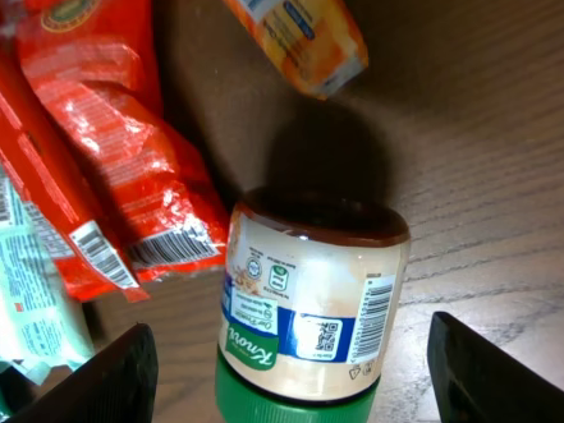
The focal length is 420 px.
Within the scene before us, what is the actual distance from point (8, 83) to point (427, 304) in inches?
7.77

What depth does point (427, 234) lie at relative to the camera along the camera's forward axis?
18.1cm

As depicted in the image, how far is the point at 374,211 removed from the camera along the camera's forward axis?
163mm

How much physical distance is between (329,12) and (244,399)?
0.131 metres

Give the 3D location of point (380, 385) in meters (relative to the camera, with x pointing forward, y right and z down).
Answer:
(0.204, 0.048, 0.085)

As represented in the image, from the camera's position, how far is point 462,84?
0.164m

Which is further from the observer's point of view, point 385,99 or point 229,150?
point 229,150

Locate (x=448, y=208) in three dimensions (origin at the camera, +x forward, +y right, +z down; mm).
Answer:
(176, 71, -1)

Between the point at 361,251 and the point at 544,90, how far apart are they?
0.100 m

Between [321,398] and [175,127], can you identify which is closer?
[321,398]

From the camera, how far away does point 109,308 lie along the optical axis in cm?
23.5

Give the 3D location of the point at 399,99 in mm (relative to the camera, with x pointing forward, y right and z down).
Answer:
(171, 49, -47)

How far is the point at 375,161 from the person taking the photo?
0.588ft

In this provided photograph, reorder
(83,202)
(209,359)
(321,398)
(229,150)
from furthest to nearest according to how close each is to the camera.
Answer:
1. (209,359)
2. (229,150)
3. (83,202)
4. (321,398)

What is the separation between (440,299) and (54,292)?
192 mm

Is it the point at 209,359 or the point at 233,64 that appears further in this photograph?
the point at 209,359

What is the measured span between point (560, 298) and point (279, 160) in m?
0.133

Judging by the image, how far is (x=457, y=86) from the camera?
0.164 metres

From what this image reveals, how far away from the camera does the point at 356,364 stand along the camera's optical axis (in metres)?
0.139

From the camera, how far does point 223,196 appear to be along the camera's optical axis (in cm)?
20.1

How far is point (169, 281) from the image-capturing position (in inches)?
8.70

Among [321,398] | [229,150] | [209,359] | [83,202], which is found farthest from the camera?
[209,359]

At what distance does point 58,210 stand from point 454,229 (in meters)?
0.165
